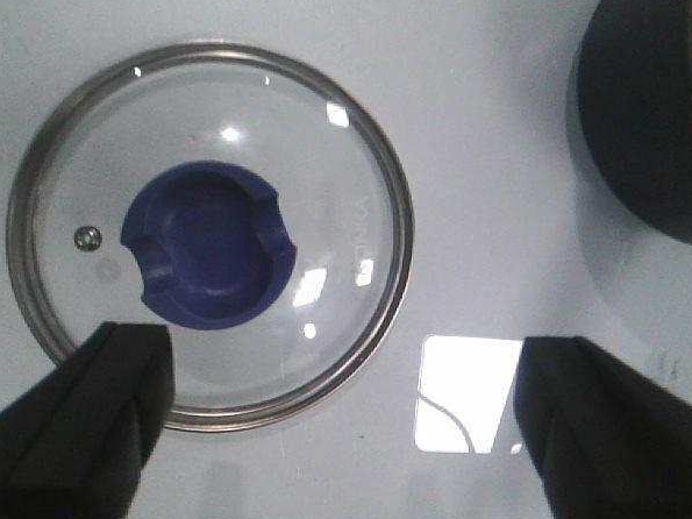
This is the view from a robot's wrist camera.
The spot at pixel [613, 97] is at a depth of 23 cm.
The scene depth at the spot at pixel [243, 303] is 21 cm.
The spot at pixel [252, 61] sits 26 cm from the camera.
The spot at pixel [370, 362] appears at a camera distance of 27 cm.
The spot at pixel [407, 445] appears at a camera distance of 28 cm.
